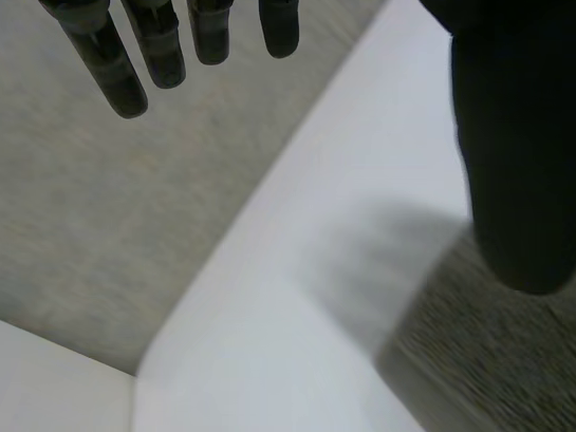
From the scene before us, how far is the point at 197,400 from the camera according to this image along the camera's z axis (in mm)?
421

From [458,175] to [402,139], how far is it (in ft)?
0.295

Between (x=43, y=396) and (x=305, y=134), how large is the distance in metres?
0.435

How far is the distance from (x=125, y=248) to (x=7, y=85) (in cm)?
23.6

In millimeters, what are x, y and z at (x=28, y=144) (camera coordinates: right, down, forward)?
(-311, -86, 495)

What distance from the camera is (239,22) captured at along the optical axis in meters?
0.537

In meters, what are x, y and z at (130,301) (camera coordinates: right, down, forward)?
(-0.217, 0.118, 0.575)

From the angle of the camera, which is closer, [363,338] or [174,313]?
[363,338]

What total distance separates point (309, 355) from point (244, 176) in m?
0.317

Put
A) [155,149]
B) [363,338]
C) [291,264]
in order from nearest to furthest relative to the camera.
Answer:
[363,338], [291,264], [155,149]

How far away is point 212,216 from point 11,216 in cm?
24.6

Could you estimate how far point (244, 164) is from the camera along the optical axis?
0.580 meters

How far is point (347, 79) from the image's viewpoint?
545 millimetres

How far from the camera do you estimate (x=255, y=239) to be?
20.26 inches

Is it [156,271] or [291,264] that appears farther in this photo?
[156,271]

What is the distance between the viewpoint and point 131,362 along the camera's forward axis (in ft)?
1.930

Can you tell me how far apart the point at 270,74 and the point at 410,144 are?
0.928 ft

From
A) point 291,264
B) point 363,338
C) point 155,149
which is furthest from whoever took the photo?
point 155,149

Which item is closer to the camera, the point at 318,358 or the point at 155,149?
the point at 318,358

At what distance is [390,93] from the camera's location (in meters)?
0.424

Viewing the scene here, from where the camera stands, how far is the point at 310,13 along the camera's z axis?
1.846ft

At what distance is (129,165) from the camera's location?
53.5cm

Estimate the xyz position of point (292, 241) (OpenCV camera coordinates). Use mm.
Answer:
(4, 27, 438)
